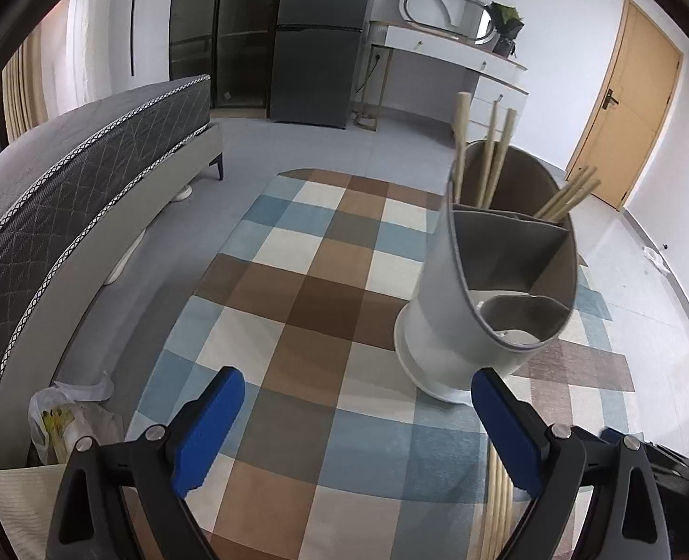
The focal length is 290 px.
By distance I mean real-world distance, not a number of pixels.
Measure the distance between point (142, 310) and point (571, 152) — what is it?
3.018 meters

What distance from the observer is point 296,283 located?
0.295 metres

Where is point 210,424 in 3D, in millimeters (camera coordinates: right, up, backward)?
(-44, -46, -78)

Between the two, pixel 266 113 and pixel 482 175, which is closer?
pixel 482 175

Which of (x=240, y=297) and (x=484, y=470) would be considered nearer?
(x=484, y=470)

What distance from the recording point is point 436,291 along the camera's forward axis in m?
0.172

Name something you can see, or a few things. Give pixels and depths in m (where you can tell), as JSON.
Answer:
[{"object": "plastic bag", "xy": [70, 425]}, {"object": "white utensil holder", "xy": [452, 312], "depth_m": 0.160}, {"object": "checked tablecloth", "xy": [310, 302], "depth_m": 0.281}, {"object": "white dresser", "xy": [452, 53], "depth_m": 1.167}, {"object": "wooden door", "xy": [626, 114]}, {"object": "grey bed", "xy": [75, 170]}]

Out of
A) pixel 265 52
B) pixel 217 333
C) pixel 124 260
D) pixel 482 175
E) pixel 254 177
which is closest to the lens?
pixel 482 175

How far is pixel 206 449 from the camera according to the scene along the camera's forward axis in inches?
2.81

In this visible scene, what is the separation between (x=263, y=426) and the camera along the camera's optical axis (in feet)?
0.640

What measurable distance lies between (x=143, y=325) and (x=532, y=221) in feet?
2.575

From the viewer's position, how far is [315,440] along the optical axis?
0.634ft

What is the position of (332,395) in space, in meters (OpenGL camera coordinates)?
(-0.011, -0.092, -0.220)

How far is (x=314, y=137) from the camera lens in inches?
57.84

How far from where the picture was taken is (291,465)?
0.177 m

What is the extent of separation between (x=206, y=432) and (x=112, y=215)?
0.711 metres

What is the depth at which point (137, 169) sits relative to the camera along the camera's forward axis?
1.922 ft

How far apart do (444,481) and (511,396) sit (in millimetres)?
152
